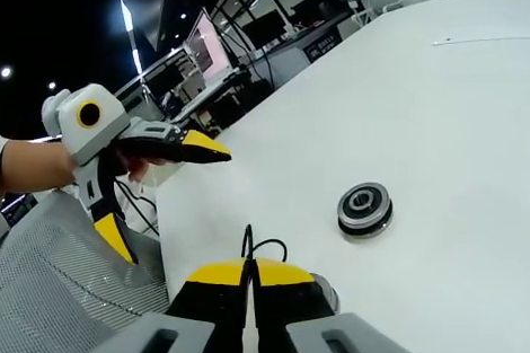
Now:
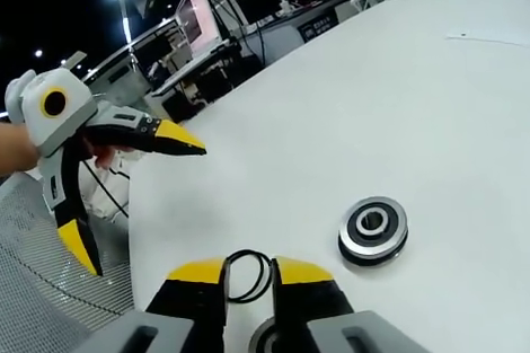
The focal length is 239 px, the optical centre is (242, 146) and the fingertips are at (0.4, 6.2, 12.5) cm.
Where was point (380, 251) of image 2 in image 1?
[368, 220]
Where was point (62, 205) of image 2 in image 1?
[99, 203]
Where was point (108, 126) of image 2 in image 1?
[140, 138]
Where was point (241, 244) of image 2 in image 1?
[265, 236]
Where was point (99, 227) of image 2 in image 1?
[133, 237]
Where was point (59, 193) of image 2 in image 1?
[96, 194]
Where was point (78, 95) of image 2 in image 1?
[111, 108]
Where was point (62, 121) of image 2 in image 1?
[97, 132]
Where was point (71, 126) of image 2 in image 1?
[105, 137]
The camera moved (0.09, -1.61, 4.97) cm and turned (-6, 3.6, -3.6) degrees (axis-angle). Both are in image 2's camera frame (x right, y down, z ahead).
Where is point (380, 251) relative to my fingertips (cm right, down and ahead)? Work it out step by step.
Same point in image 1: (368, 220)
Lens distortion: too large to triangulate
Estimated depth ≈ 10.5 cm
Right of the camera ≈ 7.4 cm
Down from the camera ≈ 5.6 cm
Offset = (right, down, depth) - fingertips = (7.4, 5.6, 10.5) - (0.4, 6.2, 12.5) = (7.0, -0.6, -2.0) cm
Would closing now pinch that exact spot? no
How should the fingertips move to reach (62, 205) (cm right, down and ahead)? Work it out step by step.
Same point in image 1: (99, 203)
Lens distortion: too large to triangulate
Estimated depth ≈ 14.9 cm
Right of the camera ≈ -14.6 cm
Down from the camera ≈ 4.8 cm
Offset = (right, down, depth) - fingertips = (-14.6, 4.8, 14.9) - (0.4, 6.2, 12.5) = (-15.0, -1.4, 2.4) cm
Would closing now pinch that exact spot? no
